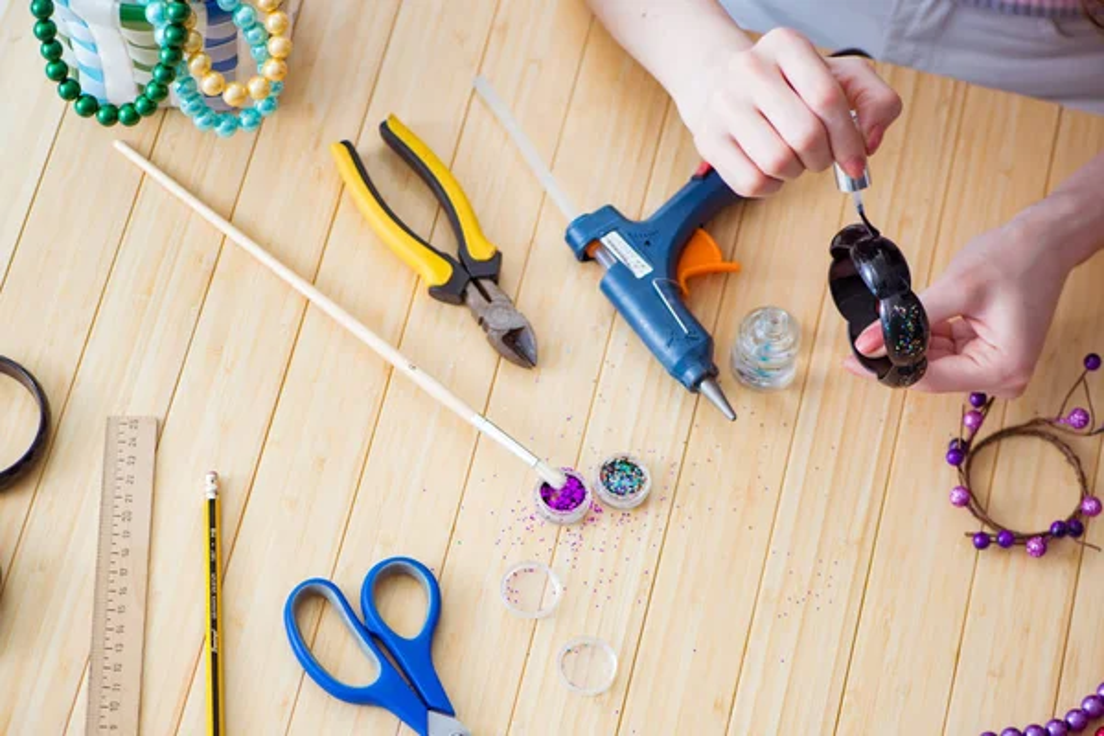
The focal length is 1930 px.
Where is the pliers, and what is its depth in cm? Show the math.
Pixel: (431, 260)
Opposite edges: (346, 140), (534, 365)
Apparent span = sqrt((534 - 346)^2 + (365 - 140)^2) = 293 px
Actual span: about 16.2 cm
Distance from the camera = focal length * actual span / apparent span = 1930 * 16.2 / 293 = 106.7 cm
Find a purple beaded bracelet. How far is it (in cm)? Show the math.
Pixel: (1036, 431)
Opposite edges: (985, 549), (1086, 356)
Apparent span = sqrt((1086 - 985)^2 + (549 - 356)^2) = 218 px
Actual span: about 11.9 cm
Distance from the camera = focal length * actual span / apparent span = 1930 * 11.9 / 218 = 105.4 cm
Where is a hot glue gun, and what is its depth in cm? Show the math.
Pixel: (648, 262)
Opposite edges: (483, 78), (733, 420)
Apparent span = sqrt((733 - 483)^2 + (420 - 78)^2) = 424 px
Actual span: about 23.4 cm
Distance from the camera = focal length * actual span / apparent span = 1930 * 23.4 / 424 = 106.5 cm
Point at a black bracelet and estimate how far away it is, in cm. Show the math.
Pixel: (880, 300)
Opposite edges: (849, 225), (911, 383)
Apparent span = sqrt((911 - 849)^2 + (383 - 225)^2) = 170 px
Actual span: about 8.4 cm
Distance from the camera = focal length * actual span / apparent span = 1930 * 8.4 / 170 = 95.4 cm
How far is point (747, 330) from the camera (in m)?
1.055
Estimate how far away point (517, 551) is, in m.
1.018
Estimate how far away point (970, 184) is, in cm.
110.7
